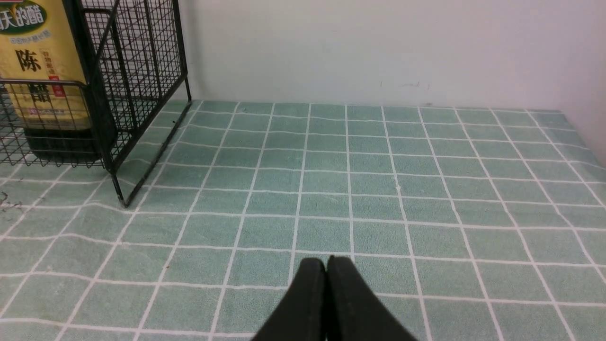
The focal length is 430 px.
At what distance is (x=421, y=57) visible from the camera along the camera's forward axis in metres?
0.55

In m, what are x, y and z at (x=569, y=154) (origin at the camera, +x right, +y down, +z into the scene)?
(0.285, -0.027, 0.477)

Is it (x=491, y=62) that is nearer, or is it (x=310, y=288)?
(x=310, y=288)

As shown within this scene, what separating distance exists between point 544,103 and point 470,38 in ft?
0.46

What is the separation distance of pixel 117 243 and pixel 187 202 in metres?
0.07

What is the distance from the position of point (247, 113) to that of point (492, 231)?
1.098 ft

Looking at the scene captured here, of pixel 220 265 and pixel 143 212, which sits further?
pixel 143 212

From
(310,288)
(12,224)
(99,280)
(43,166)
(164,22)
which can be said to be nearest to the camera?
(310,288)

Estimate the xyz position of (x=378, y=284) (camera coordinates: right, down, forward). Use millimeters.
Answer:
(51, 80, 324)

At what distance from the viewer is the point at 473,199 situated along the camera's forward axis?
1.352 ft

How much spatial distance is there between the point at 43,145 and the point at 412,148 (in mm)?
371

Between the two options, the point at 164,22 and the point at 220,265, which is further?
the point at 164,22

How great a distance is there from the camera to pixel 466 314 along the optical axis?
0.30m

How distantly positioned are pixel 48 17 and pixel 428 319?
0.36 metres

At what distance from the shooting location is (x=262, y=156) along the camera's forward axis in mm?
478

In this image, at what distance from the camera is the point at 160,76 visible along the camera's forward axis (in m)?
0.51

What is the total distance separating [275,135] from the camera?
51.6 centimetres

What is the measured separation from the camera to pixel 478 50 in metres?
0.54

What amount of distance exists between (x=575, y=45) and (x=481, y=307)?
1.291 feet

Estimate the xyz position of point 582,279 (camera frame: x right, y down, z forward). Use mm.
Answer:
(207, 77, 329)

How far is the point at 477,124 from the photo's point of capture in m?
0.54

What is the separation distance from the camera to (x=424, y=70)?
559 mm

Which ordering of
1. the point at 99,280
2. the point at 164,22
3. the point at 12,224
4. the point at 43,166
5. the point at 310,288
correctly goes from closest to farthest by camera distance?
the point at 310,288
the point at 99,280
the point at 12,224
the point at 43,166
the point at 164,22
